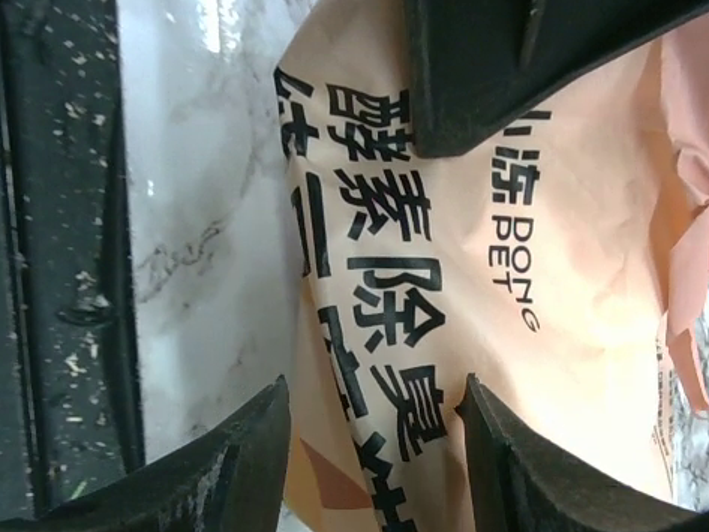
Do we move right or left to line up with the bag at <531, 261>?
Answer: right
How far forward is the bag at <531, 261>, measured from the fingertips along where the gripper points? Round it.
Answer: approx. 3cm
